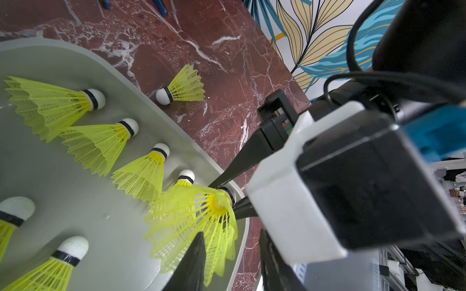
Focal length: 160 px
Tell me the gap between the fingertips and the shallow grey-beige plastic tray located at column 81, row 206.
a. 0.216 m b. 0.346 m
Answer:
a.
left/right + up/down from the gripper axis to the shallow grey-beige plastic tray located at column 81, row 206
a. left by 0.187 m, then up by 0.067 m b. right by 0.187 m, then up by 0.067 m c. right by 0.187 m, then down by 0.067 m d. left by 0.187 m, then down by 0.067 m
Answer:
d.
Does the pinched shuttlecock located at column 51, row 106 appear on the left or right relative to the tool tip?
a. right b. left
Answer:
b.
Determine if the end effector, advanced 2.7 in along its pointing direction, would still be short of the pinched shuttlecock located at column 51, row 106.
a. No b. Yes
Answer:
b.
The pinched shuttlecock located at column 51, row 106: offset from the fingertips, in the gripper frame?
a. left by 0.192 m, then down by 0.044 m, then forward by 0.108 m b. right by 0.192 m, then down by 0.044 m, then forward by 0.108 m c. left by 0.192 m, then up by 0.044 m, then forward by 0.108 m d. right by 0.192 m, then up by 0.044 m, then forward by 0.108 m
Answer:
c.
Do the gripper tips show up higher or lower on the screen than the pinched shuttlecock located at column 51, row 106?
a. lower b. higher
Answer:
a.
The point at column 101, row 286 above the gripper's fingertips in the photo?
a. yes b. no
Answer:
b.
